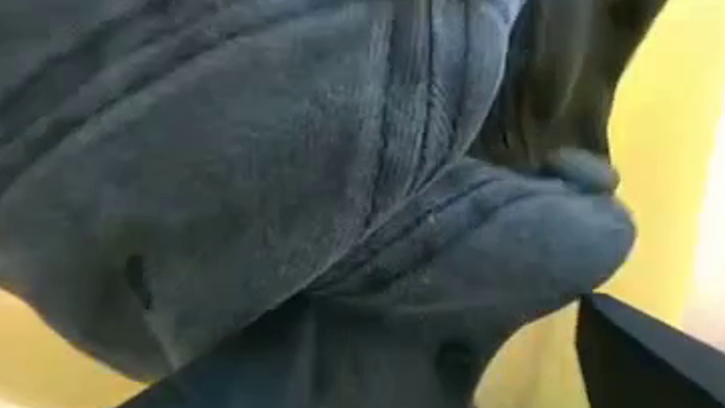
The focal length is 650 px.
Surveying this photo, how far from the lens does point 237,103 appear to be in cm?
8.3

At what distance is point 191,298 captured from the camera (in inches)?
3.59

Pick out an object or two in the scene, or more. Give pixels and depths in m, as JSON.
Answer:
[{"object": "grey cap", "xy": [262, 123], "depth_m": 0.083}]

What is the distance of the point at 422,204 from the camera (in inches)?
3.70

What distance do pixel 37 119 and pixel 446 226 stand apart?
0.057 meters

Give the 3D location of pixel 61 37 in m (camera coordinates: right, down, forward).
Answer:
(-0.038, -0.021, 0.085)

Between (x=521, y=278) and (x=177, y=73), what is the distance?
0.055 metres

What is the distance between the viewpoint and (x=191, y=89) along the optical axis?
0.083m

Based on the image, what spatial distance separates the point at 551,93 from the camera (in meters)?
0.111

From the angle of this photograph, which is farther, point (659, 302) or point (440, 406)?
point (659, 302)

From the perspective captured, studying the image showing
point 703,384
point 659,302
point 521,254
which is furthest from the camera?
point 659,302

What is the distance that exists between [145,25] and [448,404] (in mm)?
70

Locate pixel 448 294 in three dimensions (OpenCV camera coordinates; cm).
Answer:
(1.3, 1.4, 9.8)

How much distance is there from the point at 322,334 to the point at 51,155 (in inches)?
1.83

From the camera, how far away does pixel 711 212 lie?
0.690 ft

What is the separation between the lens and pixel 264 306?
9.0 cm

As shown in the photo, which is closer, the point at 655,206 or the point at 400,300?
the point at 400,300

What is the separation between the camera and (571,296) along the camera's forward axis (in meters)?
0.097
